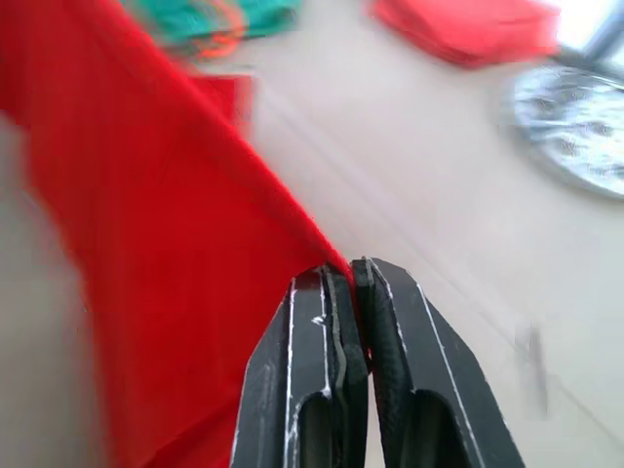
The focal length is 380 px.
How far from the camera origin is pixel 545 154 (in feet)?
1.295

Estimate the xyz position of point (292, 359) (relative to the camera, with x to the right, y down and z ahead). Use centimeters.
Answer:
(-0.3, 2.0, 6.1)

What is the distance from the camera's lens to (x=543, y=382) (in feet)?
0.864

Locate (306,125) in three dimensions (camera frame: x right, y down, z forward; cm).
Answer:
(-0.5, -10.7, 38.1)

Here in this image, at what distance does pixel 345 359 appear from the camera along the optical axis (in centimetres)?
6.4

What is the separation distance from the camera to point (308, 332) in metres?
0.065

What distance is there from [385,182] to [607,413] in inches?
9.29

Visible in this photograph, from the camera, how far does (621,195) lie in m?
0.370

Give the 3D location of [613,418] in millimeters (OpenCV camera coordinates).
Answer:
(205, 126, 254)

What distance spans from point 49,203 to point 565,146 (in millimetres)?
485

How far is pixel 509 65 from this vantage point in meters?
0.492

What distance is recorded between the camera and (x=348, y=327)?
0.070m

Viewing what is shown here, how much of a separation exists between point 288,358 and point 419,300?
0.028 meters

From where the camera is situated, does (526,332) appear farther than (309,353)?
Yes

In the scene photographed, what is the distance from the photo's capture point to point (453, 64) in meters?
0.478

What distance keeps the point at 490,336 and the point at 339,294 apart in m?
0.247

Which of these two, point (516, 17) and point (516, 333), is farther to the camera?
point (516, 17)

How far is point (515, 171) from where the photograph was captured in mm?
377

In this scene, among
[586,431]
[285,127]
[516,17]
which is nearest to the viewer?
[586,431]

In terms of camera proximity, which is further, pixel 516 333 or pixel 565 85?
pixel 565 85

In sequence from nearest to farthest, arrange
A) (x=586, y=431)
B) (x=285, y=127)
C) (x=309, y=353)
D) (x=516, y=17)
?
(x=309, y=353), (x=586, y=431), (x=285, y=127), (x=516, y=17)

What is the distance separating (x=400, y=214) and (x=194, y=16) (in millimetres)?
320

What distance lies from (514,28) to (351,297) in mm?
558
